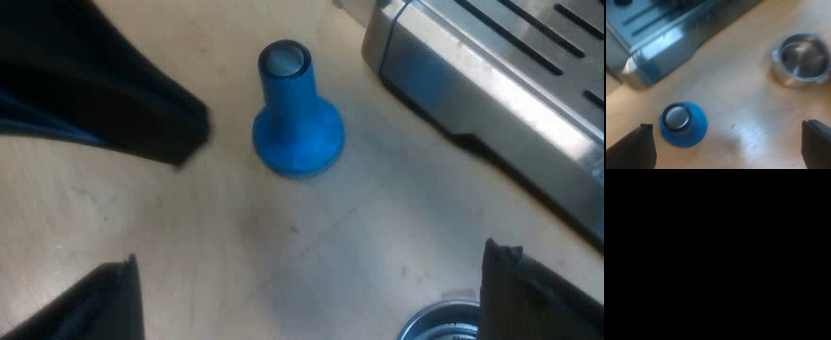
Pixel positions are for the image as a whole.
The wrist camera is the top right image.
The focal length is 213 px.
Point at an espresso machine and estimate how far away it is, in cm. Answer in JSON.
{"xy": [658, 42], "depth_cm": 20.7}
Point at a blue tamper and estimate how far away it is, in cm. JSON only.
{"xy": [683, 123], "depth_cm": 17.2}
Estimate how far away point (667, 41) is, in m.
0.210
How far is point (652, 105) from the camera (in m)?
0.241
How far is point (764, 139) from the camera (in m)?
0.241
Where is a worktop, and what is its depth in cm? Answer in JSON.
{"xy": [746, 102], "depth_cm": 25.2}
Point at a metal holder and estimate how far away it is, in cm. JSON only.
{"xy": [803, 59], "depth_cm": 25.9}
